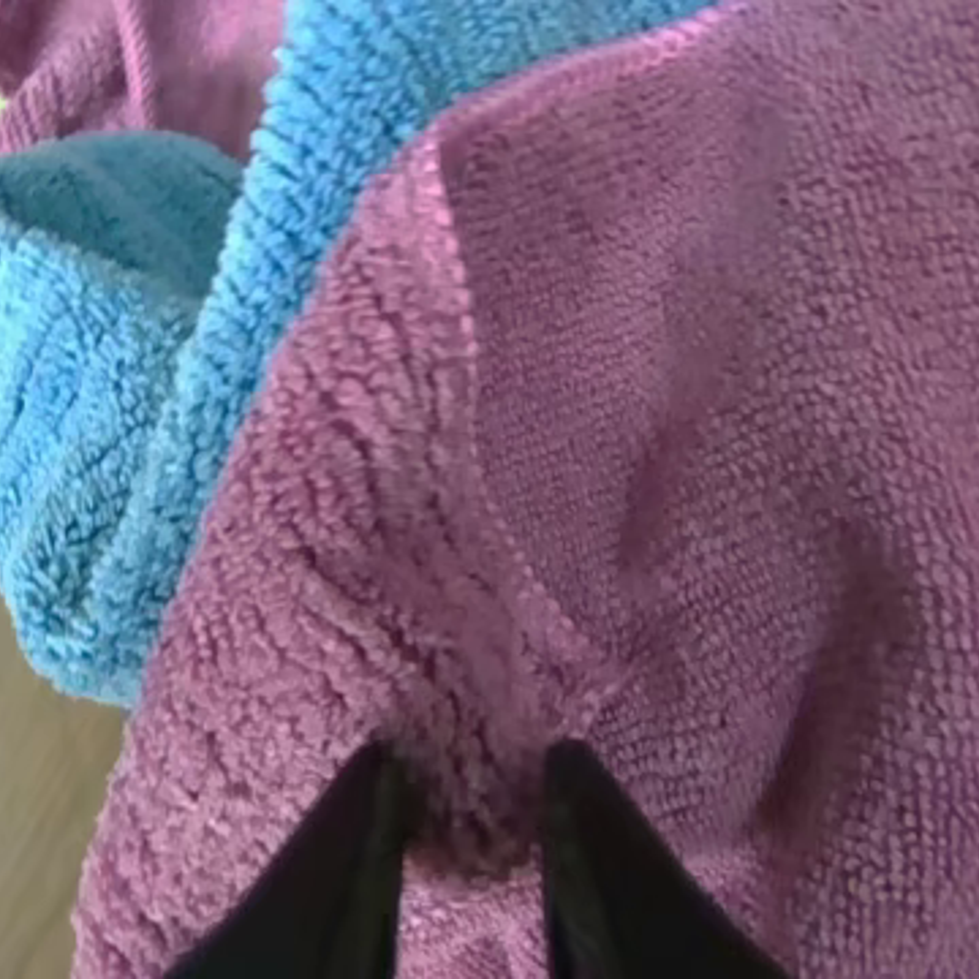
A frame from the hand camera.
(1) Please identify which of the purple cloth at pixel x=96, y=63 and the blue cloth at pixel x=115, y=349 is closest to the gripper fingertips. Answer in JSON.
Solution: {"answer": "blue cloth"}
